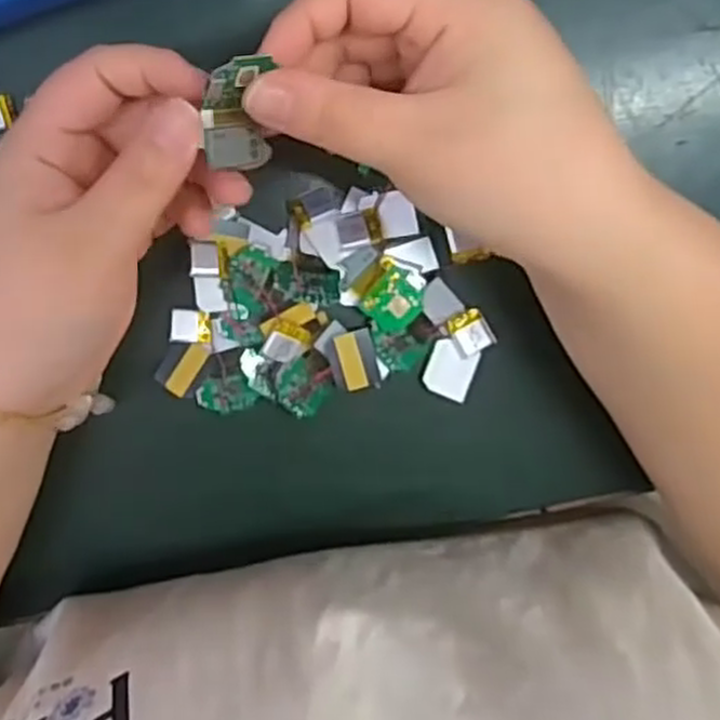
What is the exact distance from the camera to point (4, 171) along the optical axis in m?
0.231

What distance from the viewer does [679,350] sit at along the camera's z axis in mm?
276

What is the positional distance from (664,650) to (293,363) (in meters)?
0.141

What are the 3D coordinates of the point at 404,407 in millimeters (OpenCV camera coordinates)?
(13, 15, 350)

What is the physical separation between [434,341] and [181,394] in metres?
0.104

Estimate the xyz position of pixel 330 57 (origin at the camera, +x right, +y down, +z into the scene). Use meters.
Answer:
(-0.010, -0.099, 0.252)

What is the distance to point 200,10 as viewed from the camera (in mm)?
310

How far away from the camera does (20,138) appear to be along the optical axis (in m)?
0.231

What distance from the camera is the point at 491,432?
1.171 feet

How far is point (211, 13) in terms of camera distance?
1.018 ft

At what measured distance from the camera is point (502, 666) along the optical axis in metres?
0.256

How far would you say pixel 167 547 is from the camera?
33.7 centimetres

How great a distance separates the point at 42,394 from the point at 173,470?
0.302 feet

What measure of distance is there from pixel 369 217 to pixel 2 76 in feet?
0.523

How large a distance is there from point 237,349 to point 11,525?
0.108 m

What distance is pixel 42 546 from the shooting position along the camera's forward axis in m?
0.318

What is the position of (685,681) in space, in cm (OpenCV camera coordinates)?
(7.8, 7.7, 25.9)
